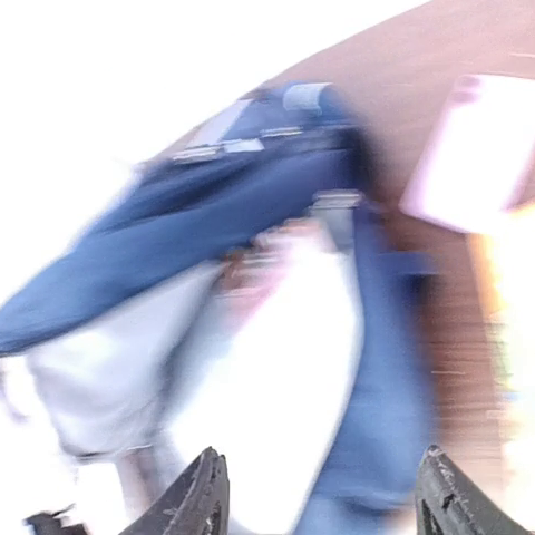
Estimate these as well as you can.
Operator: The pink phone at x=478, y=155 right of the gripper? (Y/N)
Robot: Y.
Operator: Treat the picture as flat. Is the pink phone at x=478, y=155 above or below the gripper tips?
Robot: The pink phone at x=478, y=155 appears above the gripper tips in the picture.
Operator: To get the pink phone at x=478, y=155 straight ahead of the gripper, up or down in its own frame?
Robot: In the end effector's frame, pointing straight at the pink phone at x=478, y=155 requires the gripper to move up.
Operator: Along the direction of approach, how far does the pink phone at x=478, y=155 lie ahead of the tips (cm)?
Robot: For the fingertips to be even with the pink phone at x=478, y=155, the arm must advance 22.2cm.
